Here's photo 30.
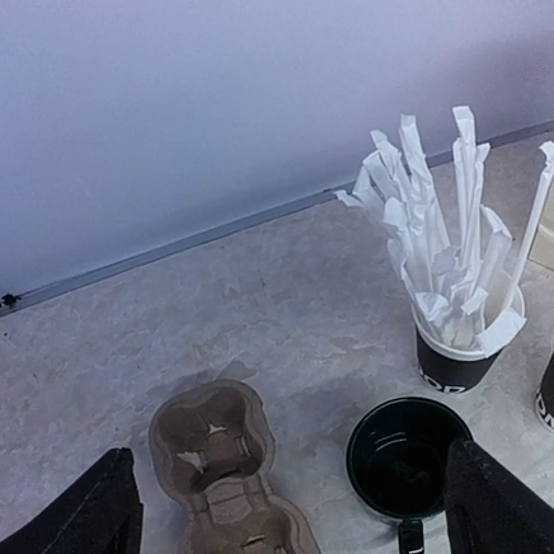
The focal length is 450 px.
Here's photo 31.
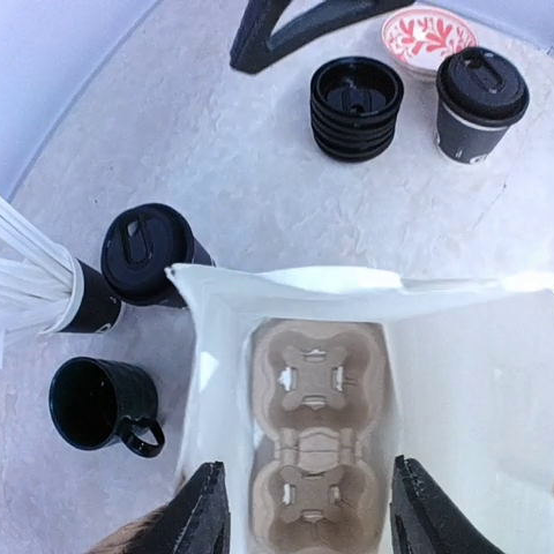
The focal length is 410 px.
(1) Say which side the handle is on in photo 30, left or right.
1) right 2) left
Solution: 1
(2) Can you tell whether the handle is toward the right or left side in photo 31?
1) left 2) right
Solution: 1
